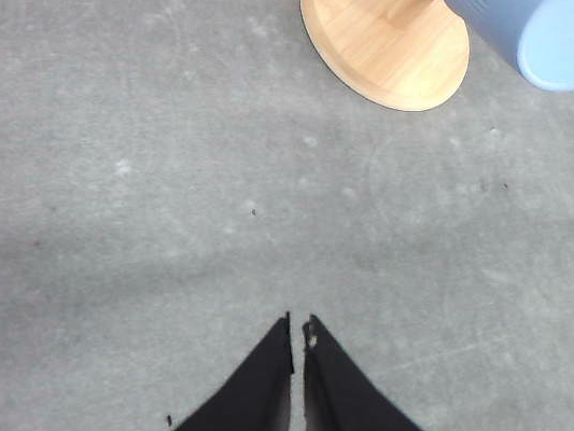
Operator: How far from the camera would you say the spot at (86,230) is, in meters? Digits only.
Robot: 0.267
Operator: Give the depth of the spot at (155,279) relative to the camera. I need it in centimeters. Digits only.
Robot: 27.2
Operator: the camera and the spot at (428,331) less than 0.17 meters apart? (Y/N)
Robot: N.
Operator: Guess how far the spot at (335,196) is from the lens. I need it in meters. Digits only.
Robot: 0.333
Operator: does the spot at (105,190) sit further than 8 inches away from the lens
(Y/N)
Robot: Y.
